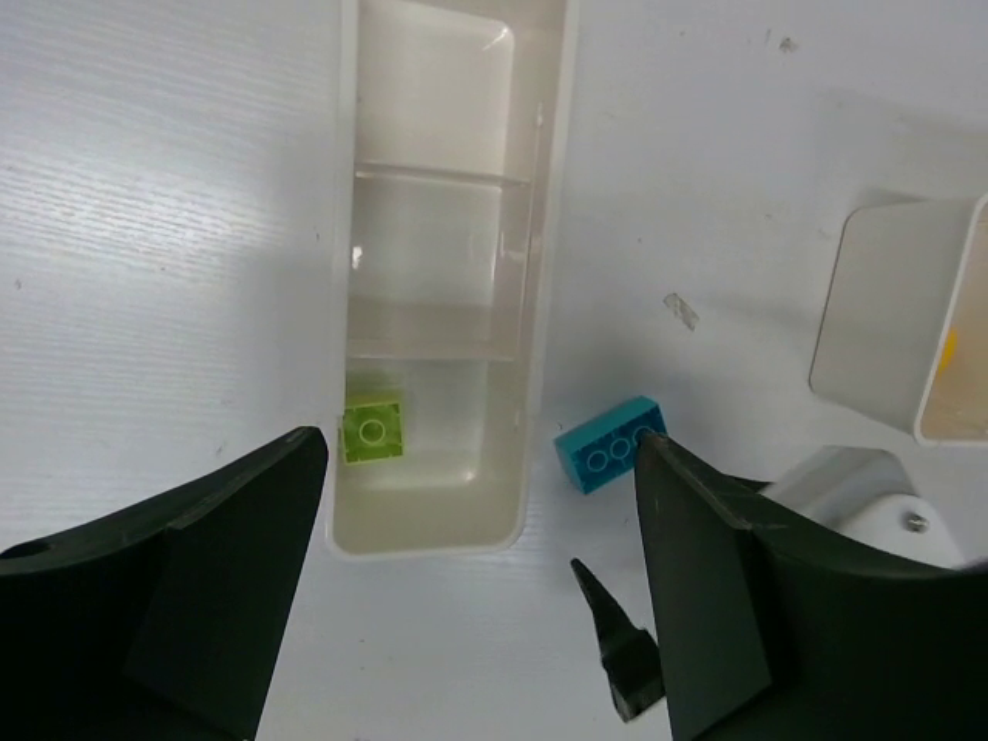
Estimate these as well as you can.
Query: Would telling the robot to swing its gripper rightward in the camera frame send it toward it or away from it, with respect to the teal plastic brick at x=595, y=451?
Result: Toward it.
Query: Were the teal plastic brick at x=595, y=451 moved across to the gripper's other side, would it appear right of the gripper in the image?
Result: No.
